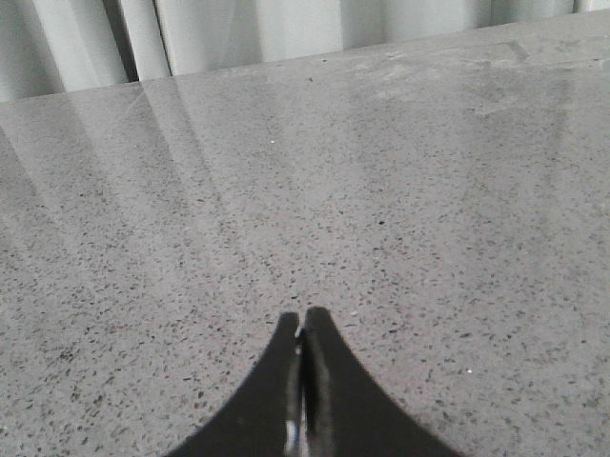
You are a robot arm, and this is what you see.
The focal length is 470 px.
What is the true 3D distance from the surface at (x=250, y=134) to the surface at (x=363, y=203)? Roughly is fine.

0.16 metres

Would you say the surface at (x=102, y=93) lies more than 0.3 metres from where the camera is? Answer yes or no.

yes

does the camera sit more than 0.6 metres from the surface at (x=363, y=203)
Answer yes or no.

no

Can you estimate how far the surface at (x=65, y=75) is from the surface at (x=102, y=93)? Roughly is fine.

0.08 metres

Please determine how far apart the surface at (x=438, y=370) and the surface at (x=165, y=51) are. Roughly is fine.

0.56 metres

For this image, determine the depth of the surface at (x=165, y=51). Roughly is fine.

0.61 metres

